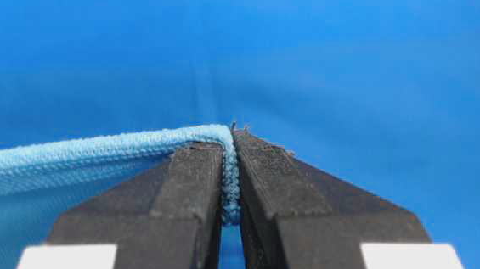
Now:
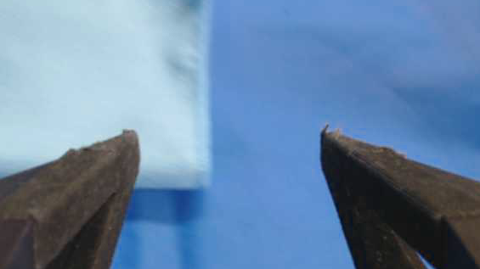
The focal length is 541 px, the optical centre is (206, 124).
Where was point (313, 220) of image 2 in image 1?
out of view
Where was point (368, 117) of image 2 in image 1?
out of view
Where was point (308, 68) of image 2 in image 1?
out of view
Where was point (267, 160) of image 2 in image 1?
out of view
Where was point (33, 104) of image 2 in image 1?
out of view
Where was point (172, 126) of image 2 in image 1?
out of view
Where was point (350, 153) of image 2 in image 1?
on the gripper
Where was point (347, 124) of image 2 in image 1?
out of view
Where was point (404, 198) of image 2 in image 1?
on the gripper
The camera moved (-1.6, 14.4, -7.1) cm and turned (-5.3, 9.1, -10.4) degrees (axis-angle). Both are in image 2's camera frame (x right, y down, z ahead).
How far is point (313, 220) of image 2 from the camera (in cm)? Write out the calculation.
In image 1: out of view, so can't triangulate
Estimated depth ≈ 29.6 cm
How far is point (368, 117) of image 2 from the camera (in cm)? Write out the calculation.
In image 1: out of view, so can't triangulate
Estimated depth ≈ 33.0 cm
